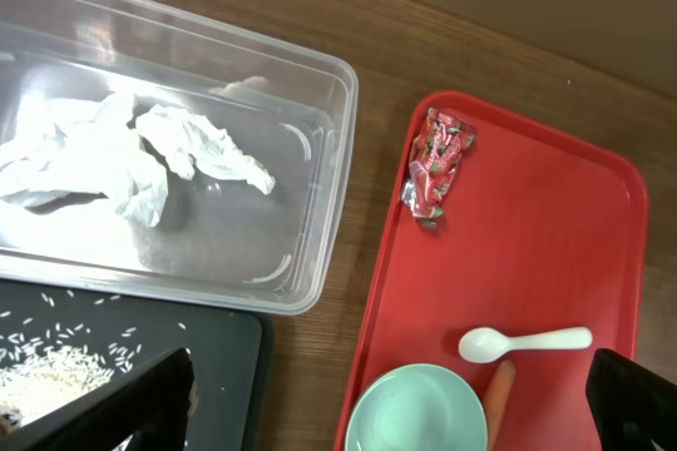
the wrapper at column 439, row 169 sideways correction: 4.4 centimeters right
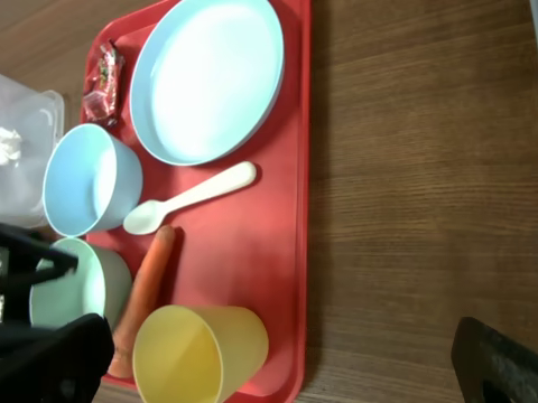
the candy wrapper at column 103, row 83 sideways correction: 21.0 centimeters left
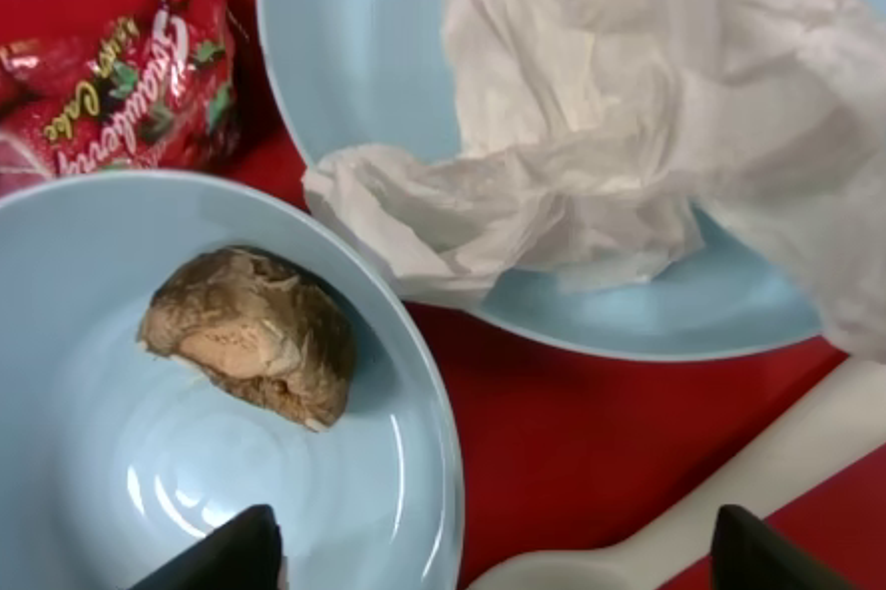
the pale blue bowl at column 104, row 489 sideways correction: 8.9 centimeters left
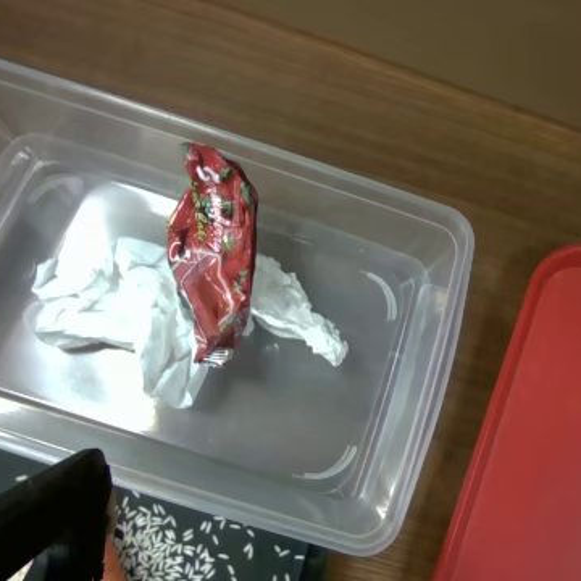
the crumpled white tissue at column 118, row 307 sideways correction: 15.9 centimeters left
